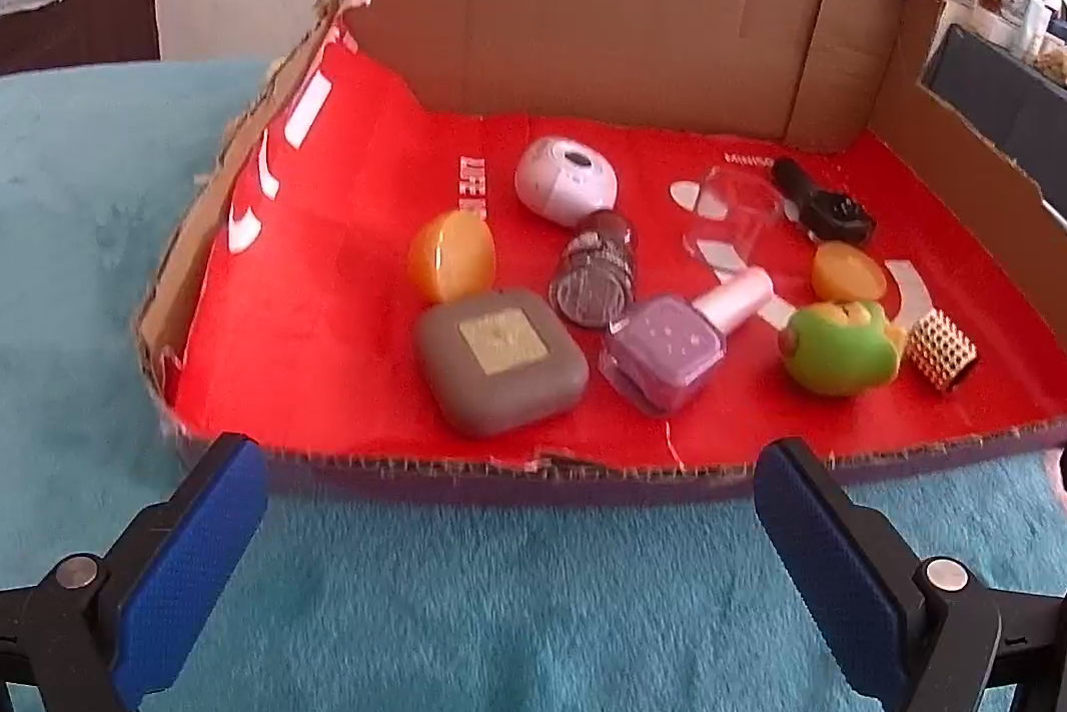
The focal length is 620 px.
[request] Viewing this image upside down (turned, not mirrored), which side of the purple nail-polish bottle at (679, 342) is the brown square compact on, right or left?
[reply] right
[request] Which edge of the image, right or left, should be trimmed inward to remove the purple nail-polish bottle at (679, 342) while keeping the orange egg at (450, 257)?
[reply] right
